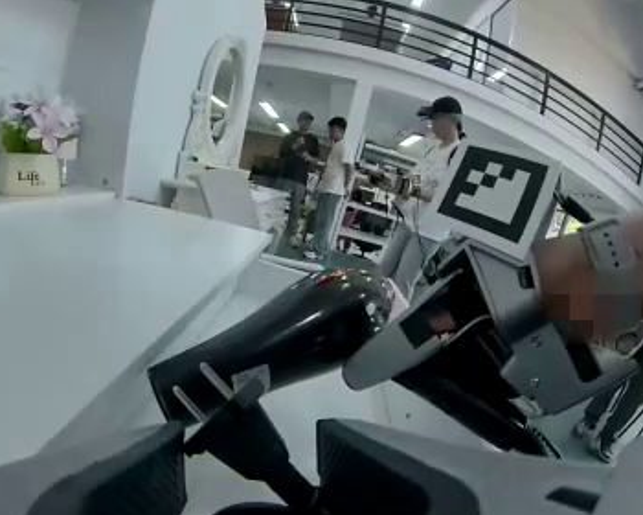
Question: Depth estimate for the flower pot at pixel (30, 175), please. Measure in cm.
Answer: 31.1

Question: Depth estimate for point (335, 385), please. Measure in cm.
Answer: 36.9

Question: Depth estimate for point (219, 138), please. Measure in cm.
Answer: 162.6

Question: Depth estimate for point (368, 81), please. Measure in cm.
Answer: 353.6

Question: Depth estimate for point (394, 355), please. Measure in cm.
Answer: 17.8

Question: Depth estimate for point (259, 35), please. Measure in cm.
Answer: 180.6

